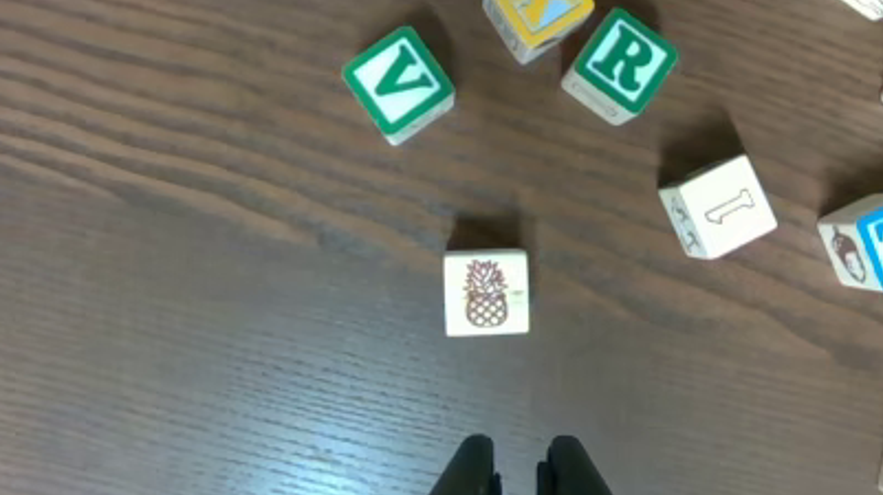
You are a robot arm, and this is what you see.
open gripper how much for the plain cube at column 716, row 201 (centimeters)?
about 3.5 cm
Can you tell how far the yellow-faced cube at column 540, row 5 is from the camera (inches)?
about 10.2 in
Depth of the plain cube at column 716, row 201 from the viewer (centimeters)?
about 26.5 cm
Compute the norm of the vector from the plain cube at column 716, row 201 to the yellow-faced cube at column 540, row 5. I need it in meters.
about 0.097 m
